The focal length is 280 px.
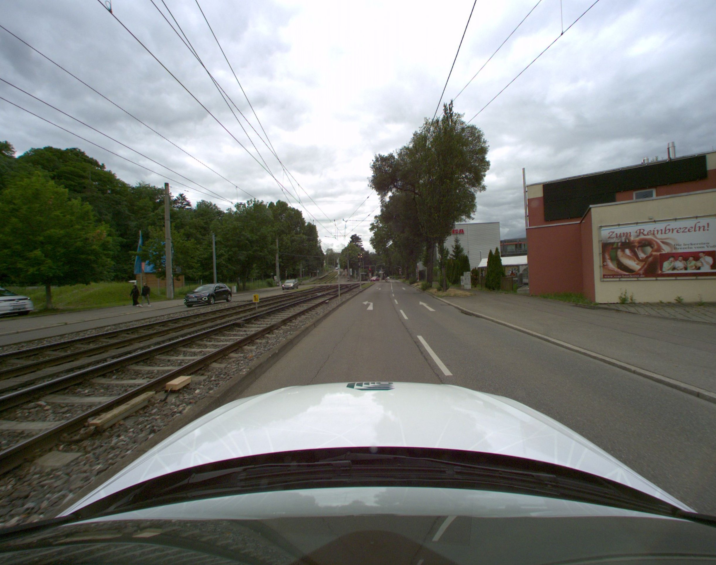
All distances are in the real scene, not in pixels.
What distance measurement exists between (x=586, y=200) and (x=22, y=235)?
108 ft

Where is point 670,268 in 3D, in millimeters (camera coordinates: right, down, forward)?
(11316, -502, 9906)

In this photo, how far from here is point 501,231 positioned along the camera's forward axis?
6247 cm

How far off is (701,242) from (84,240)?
98.8ft

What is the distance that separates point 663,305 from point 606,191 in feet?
30.6

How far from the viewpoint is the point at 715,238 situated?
9.27m

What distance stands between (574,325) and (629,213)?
249 inches

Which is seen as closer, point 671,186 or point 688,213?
point 688,213

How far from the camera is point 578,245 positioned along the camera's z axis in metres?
14.8

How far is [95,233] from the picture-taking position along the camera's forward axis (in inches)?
799

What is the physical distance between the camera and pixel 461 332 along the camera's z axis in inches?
305

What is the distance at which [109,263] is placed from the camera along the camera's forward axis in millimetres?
19516

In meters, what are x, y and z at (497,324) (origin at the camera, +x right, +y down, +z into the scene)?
(4.64, 1.36, 9.29)

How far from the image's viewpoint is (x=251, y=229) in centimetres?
4306

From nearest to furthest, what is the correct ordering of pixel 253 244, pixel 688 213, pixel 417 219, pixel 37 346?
pixel 37 346, pixel 688 213, pixel 417 219, pixel 253 244

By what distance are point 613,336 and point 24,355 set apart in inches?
525

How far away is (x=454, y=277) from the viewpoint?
34862 mm

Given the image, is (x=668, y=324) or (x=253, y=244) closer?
(x=668, y=324)

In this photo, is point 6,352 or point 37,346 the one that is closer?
point 6,352

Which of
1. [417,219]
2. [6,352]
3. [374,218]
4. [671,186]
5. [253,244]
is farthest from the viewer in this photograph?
[374,218]

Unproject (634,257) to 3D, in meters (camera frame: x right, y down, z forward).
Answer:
(10.52, -0.93, 10.45)

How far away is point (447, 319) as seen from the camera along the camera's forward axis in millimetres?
10435

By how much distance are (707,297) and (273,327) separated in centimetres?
1474
